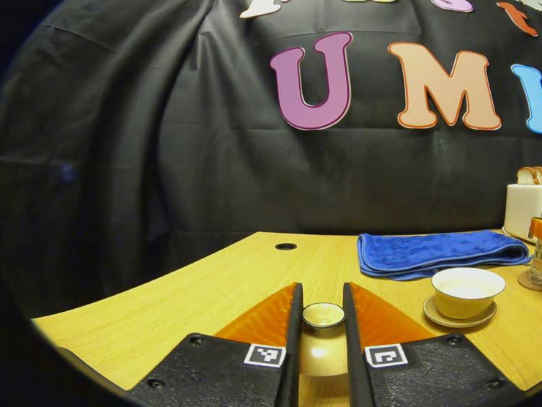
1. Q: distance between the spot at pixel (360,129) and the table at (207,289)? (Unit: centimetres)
roughly 57.6 cm
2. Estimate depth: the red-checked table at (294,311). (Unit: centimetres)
no red-checked table in view
